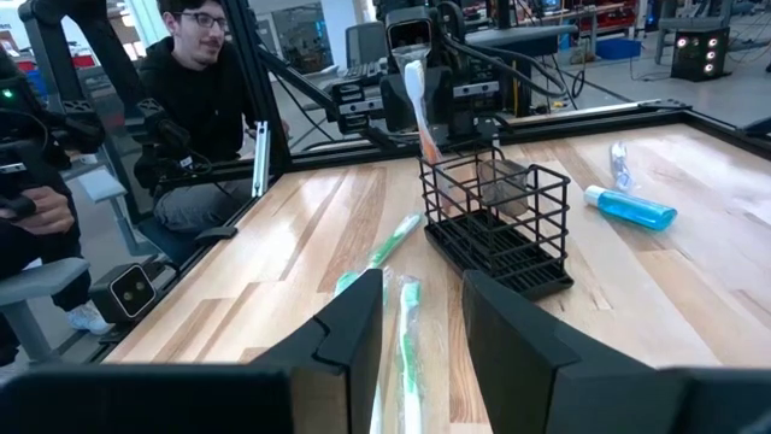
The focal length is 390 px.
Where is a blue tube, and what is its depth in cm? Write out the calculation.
Pixel: (617, 204)
Edges: (584, 195), (672, 221)
Size in the image = √((672 − 584)² + (221 − 195)²) = 92 px
Real size ≈ 9.3 cm
Depth = focal length × real size / size in the image = 390 × 9.3 / 92 = 39.4 cm
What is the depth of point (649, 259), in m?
0.358
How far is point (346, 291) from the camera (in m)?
0.089
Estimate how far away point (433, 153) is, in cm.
39.0
